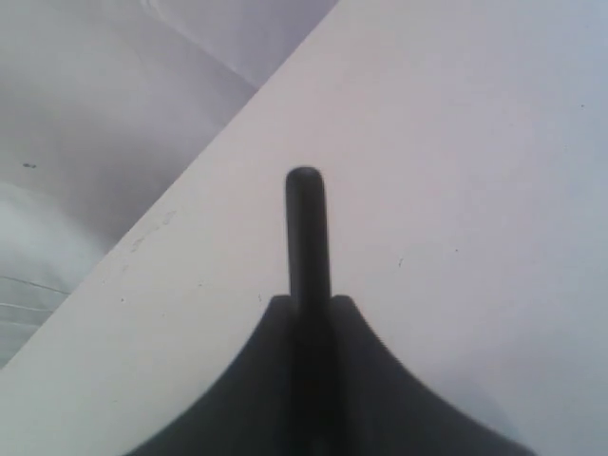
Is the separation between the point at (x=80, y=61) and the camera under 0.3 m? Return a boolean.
false
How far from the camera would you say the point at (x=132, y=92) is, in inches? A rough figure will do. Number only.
20
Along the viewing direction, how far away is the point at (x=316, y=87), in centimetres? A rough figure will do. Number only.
42
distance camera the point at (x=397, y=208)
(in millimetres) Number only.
329
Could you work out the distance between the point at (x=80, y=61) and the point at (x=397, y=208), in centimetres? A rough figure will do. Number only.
34
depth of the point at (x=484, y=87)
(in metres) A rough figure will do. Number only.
0.32
